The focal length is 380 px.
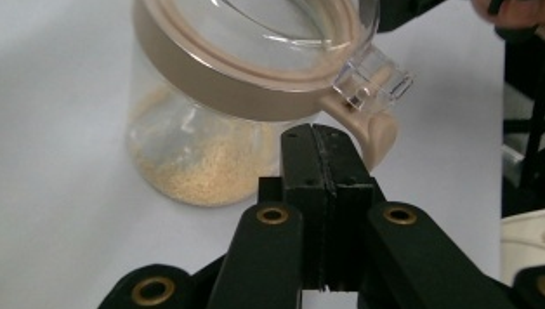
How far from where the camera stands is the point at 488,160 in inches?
11.01

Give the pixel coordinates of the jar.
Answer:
(209,117)

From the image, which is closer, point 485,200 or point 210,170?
point 210,170

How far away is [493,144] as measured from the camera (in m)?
0.291

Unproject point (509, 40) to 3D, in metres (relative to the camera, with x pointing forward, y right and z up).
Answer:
(0.236, 0.150, 0.072)

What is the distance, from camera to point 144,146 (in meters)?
0.189

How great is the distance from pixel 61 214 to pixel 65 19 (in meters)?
0.115

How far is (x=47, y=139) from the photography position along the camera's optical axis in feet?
0.570

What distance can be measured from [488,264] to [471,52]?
0.201 m

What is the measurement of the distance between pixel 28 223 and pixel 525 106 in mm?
1652

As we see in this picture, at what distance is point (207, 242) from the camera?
177mm

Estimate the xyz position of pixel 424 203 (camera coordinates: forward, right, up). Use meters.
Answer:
(0.238, 0.096, -0.031)

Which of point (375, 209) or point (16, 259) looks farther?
point (16, 259)

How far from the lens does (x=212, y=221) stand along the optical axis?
0.183 meters

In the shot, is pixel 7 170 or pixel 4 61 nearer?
pixel 7 170

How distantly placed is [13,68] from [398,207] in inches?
7.69

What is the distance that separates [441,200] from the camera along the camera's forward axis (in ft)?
0.801

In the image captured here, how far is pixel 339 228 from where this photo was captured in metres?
0.082
